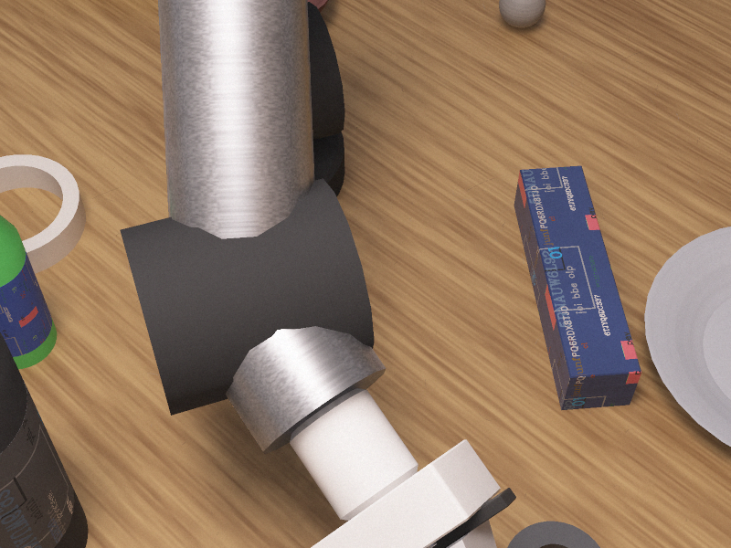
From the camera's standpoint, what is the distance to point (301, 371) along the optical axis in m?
0.496

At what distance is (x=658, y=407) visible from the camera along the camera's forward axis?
0.709m

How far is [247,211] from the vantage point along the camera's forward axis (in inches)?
19.80

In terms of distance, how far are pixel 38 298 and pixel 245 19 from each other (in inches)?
11.35

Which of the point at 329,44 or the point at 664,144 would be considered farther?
the point at 664,144

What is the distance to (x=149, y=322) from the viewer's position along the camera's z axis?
0.484m

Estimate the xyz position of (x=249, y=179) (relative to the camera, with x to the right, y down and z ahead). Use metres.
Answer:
(-0.053, -0.044, 0.502)

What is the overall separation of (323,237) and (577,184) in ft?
1.059

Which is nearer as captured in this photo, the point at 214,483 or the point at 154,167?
the point at 214,483

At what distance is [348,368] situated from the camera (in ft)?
1.648

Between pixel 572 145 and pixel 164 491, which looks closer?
pixel 164 491

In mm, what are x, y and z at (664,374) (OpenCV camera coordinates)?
(191, 65, 696)

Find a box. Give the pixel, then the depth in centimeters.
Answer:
(575, 290), 71.7 centimeters

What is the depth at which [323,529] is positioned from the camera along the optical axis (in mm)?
657

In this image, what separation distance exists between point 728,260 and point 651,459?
16.7cm

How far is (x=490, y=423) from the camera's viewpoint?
2.304ft

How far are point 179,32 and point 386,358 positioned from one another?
30.1 centimetres

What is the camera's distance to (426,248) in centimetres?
79.1
